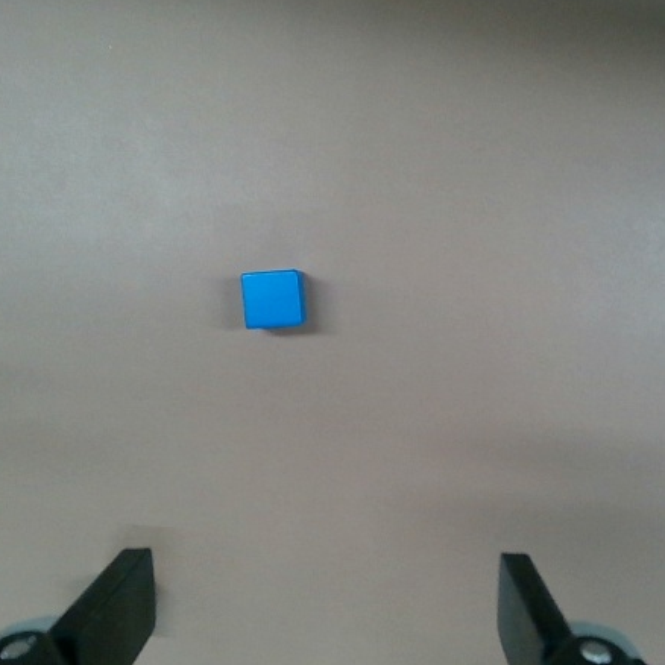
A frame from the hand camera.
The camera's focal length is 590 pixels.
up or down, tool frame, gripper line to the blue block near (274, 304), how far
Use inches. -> Up: 2.4 in.
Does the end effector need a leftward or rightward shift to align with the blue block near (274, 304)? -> Left.
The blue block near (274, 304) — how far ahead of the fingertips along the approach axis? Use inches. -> 14.4 in.
